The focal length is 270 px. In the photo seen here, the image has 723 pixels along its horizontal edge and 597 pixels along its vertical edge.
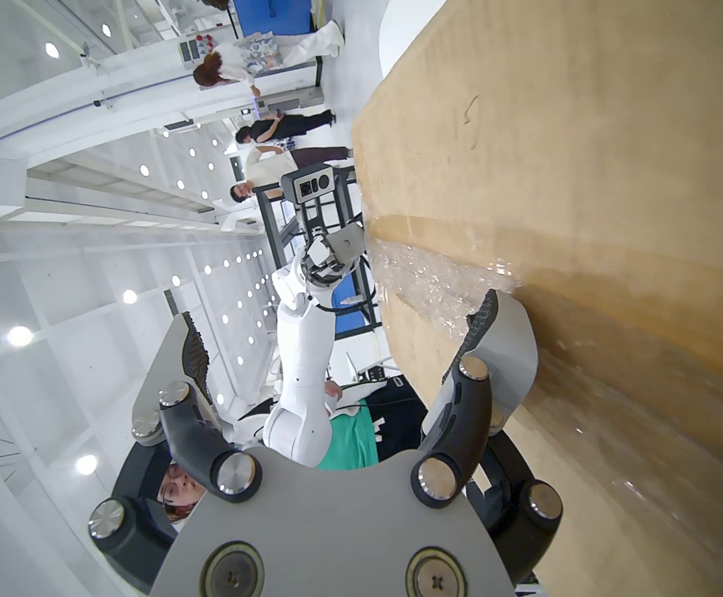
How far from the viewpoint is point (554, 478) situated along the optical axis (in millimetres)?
111

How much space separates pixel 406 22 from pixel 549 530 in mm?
559

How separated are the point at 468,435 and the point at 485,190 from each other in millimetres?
91

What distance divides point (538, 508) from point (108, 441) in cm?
475.5

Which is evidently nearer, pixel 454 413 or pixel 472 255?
pixel 454 413

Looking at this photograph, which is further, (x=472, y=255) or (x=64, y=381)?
(x=64, y=381)

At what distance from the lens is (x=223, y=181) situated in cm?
546.0

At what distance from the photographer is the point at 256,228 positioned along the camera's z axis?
616.7 cm

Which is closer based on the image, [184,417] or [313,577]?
[313,577]

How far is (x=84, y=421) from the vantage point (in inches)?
114.10

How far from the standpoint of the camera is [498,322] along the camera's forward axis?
0.086 m

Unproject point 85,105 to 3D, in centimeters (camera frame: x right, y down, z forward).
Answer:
(-319.2, -223.3, 265.3)

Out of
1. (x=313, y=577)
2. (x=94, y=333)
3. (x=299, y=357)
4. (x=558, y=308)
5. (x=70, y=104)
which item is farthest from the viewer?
(x=94, y=333)

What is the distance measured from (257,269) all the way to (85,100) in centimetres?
406.6

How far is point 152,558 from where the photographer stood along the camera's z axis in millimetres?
49

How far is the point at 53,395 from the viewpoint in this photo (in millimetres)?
2607

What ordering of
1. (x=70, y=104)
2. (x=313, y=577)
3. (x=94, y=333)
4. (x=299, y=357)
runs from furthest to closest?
(x=94, y=333), (x=70, y=104), (x=299, y=357), (x=313, y=577)

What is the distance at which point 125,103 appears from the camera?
2.831 m

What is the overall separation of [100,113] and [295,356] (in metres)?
4.364

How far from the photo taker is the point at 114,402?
10.893ft

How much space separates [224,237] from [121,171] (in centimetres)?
248.0

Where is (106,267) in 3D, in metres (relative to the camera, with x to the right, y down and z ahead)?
(-3.607, -0.436, 3.535)

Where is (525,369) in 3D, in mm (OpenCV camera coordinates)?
(48, 21, 80)
